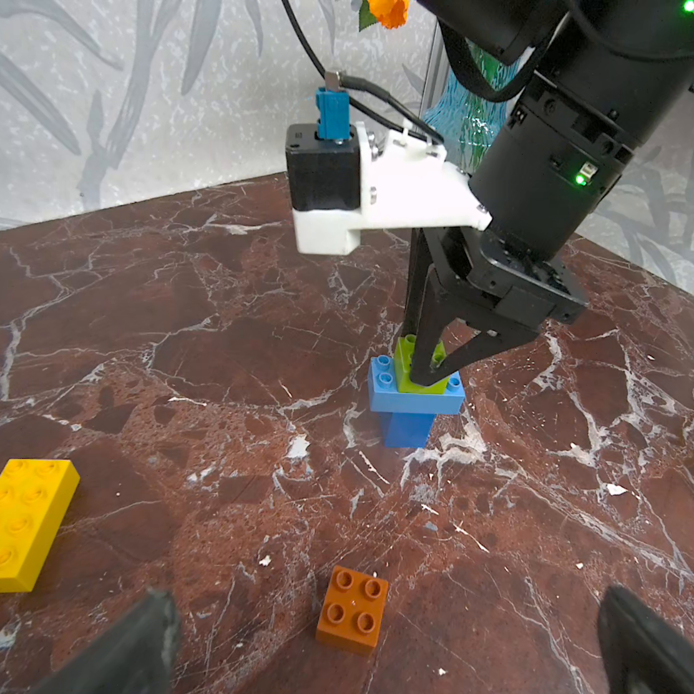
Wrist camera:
Operator: tcp to the small orange brick seen at <354, 601> along the approach axis, how far
In inches, please.
Robot: Around 3.4 in
Operator: Which way, and how far, should the hand shift sideways to be centered on the small orange brick seen at <354, 601>, in inches?
Robot: Left: 0.7 in
Operator: How far is the small green brick seen at <399, 367> in front of your fingers, counting only the gripper's forward direction, in inches?
Robot: Around 7.5 in
Operator: How far in front of the tool tip does the long yellow lego brick seen at <4, 547> sit along the approach axis, ignoring sideways offset, in inches?
Robot: Around 3.6 in
Operator: Figure out whether the long yellow lego brick seen at <4, 547> lies left or right of the hand.
Robot: Left
Operator: How far to the side of the end effector does the small green brick seen at <399, 367> lie, in inches?
Robot: Right: 0.3 in
